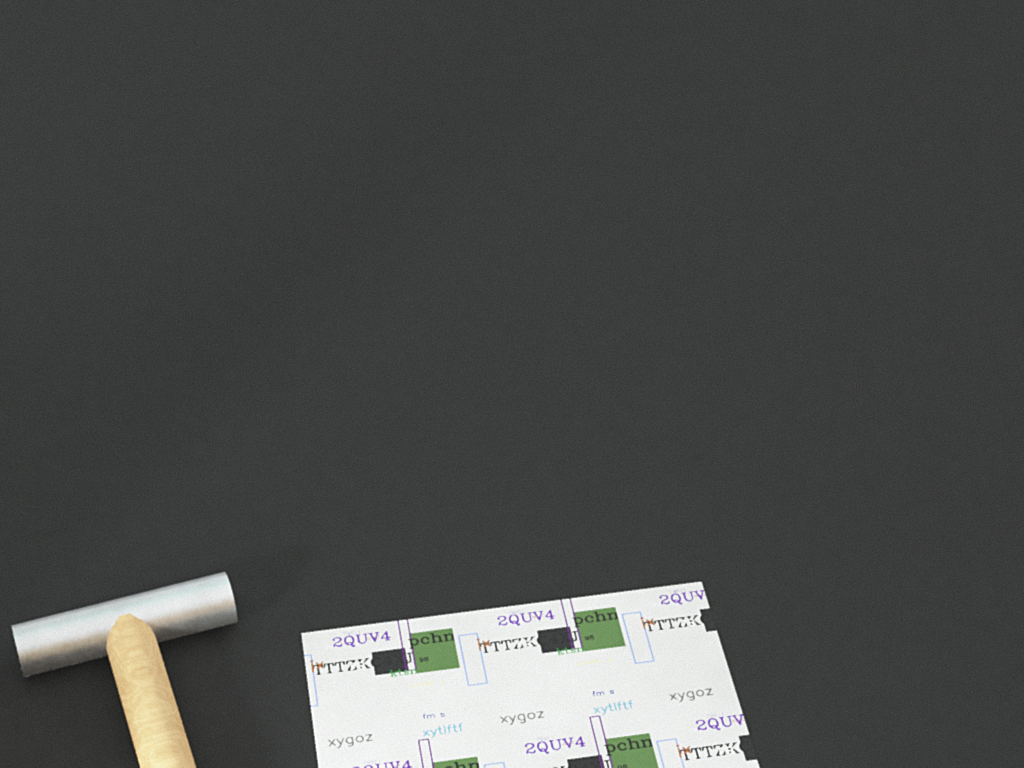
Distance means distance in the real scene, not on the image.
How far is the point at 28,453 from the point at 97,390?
61mm

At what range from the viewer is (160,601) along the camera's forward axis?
115.5 centimetres

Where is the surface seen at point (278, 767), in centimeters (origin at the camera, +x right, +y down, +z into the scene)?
(-11.3, 18.6, 110.7)

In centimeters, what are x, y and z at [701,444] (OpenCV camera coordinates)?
(10.6, 3.4, 127.6)

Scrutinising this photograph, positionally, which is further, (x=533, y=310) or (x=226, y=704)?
(x=533, y=310)

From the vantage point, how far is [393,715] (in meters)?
1.131

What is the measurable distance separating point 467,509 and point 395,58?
445mm

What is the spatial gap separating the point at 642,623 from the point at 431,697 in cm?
11.8

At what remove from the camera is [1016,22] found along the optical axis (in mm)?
1595

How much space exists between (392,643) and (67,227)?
41.3 cm

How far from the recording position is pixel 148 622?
115.1 cm

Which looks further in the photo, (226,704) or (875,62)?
(875,62)

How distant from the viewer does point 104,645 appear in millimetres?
1147

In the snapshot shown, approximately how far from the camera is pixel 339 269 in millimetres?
1397

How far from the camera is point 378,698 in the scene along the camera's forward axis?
1.139m

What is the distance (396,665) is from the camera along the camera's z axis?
1.155 meters

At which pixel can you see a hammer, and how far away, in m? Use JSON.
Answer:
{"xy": [134, 654], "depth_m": 1.129}

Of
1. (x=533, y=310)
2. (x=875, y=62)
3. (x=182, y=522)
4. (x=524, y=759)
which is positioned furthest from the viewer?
(x=875, y=62)
